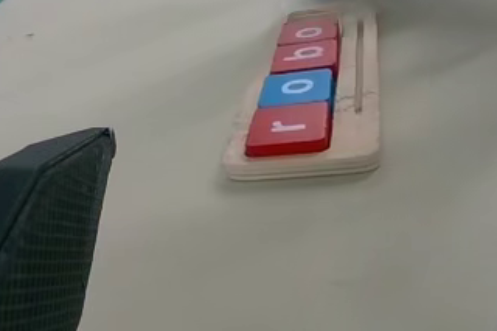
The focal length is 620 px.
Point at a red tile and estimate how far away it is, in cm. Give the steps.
Location: (283, 131)
Edges: (248, 134), (330, 126)
Span in pixels = sqrt((330 - 248)**2 + (134 - 126)**2) = 82 px
Actual span ~ 3.1 cm
Distance from the camera = focal length * actual span / span in pixels = 620 * 3.1 / 82 = 23.4 cm
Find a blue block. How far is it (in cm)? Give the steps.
Location: (306, 87)
Edges: (263, 90), (333, 86)
Span in pixels = sqrt((333 - 263)**2 + (90 - 86)**2) = 70 px
Actual span ~ 3.0 cm
Distance from the camera = focal length * actual span / span in pixels = 620 * 3.0 / 70 = 26.6 cm
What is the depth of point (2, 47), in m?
0.42
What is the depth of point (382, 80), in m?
0.28
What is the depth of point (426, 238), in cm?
17.8
